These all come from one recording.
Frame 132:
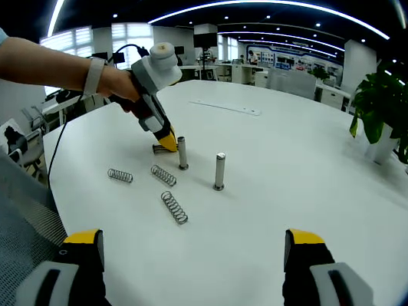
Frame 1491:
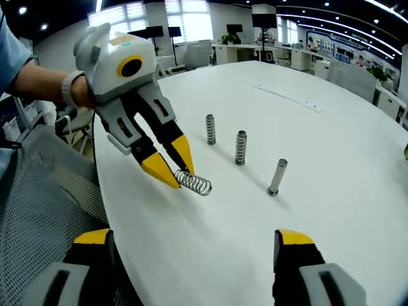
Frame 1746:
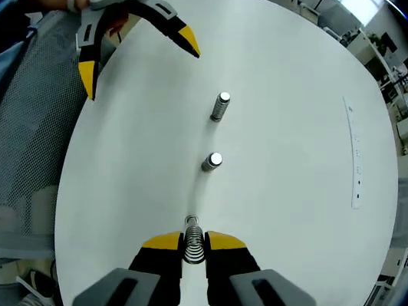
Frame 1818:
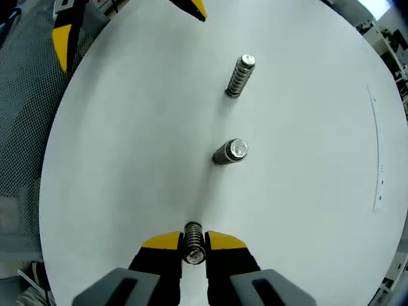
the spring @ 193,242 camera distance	96 millimetres
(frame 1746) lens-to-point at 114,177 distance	198 millimetres
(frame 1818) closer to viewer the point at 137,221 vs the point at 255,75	the point at 137,221
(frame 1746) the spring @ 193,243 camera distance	97 millimetres
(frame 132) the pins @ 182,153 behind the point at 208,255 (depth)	112 millimetres
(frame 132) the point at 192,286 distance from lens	123 millimetres
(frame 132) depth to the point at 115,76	201 millimetres
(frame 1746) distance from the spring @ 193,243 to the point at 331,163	306 millimetres
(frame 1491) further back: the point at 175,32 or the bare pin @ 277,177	the point at 175,32
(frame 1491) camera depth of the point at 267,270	135 millimetres
